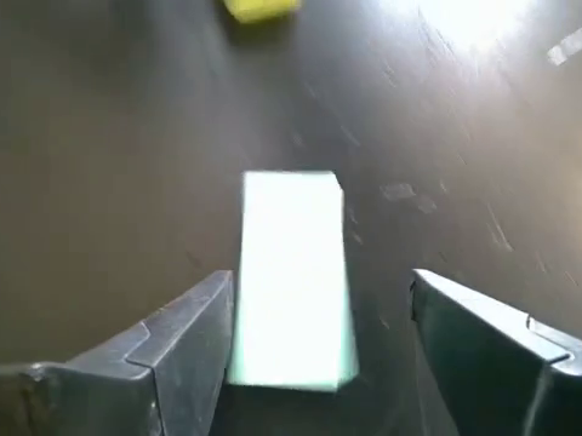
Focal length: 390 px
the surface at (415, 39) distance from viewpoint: 18.1 centimetres
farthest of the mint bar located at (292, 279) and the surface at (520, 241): the surface at (520, 241)
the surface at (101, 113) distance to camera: 15.2 centimetres
